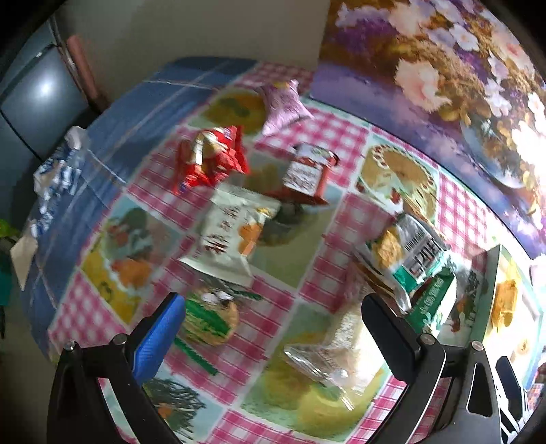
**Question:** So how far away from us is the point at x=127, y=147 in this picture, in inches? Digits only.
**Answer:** 10.0

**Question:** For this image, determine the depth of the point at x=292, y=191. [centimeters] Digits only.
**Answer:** 18.9

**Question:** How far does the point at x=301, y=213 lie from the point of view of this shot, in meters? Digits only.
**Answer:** 0.205

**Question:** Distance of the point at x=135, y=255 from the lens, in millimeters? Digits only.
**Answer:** 191

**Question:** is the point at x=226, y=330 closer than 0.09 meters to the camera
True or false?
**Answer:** false

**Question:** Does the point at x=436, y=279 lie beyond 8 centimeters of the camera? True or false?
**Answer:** true

